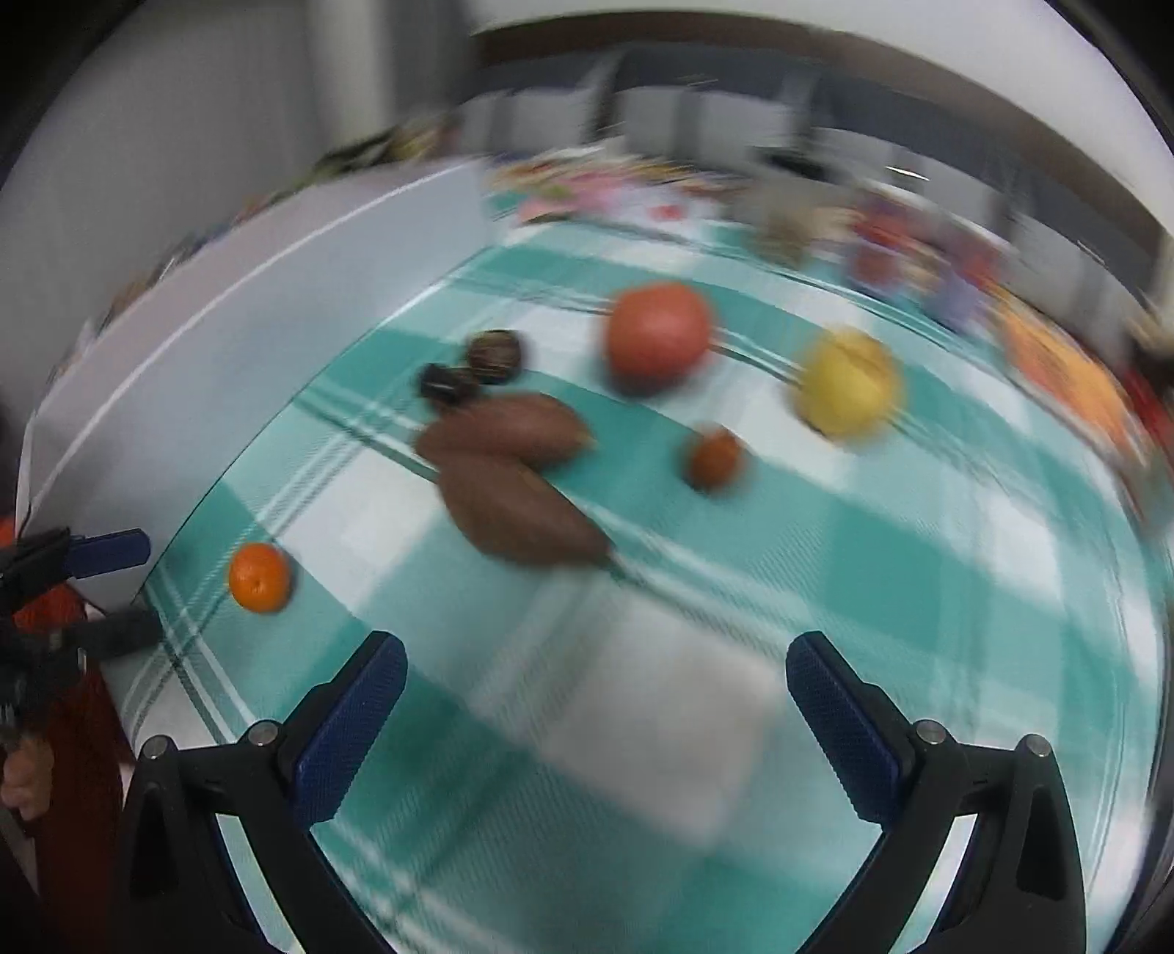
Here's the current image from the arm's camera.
If the photo is rotated 180 degrees, on which side of the small orange fruit at 258,571 does the brown oval fruit at 507,511 appear, right or left? -> left
If this shot were printed on clear film and looked at from the front, would the brown oval fruit at 507,511 appear on the left or right of the small orange fruit at 258,571? -> right
